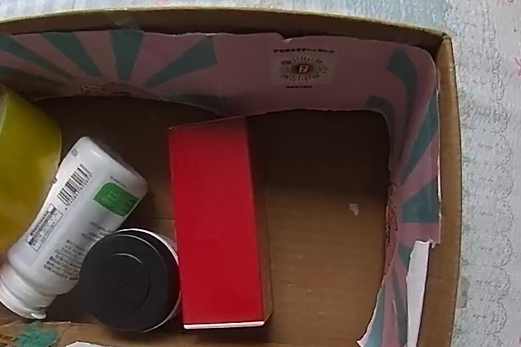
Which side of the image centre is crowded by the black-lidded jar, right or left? left
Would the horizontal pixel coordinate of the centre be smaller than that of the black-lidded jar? no
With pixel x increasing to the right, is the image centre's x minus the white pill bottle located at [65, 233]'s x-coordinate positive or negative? positive
